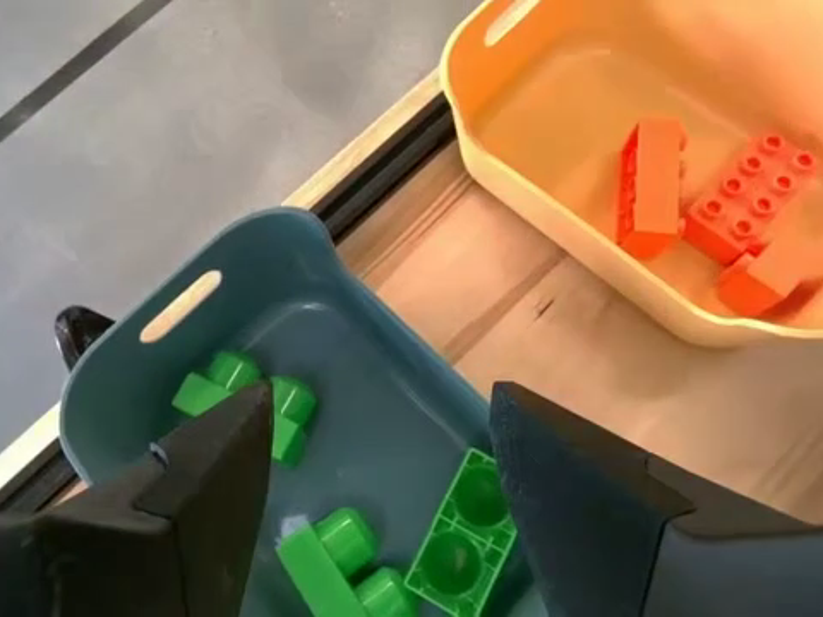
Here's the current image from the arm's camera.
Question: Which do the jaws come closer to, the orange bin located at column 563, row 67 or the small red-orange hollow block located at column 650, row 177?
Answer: the small red-orange hollow block

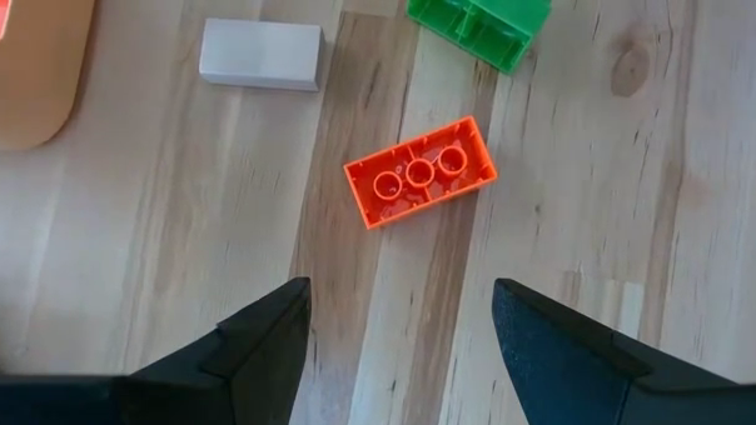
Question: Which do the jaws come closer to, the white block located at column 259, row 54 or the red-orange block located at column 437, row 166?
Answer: the red-orange block

